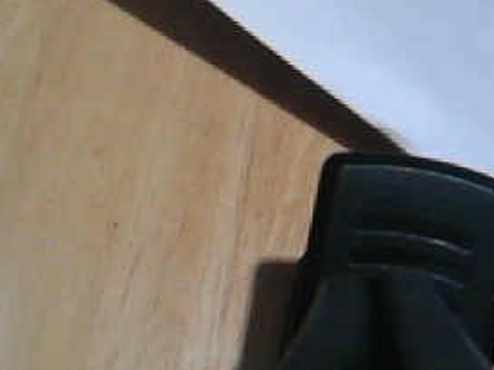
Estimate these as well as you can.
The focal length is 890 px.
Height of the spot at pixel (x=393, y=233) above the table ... 3.6 inches.
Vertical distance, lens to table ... 8.3 inches.
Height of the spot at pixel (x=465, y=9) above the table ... 1.0 inches.
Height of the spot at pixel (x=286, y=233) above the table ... 0.0 inches.
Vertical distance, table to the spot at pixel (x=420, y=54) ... 0.7 inches.
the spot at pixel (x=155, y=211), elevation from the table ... 0.0 inches.
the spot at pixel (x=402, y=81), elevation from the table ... 0.6 inches.
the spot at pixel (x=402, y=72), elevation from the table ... 0.6 inches.
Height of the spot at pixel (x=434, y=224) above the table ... 3.6 inches.
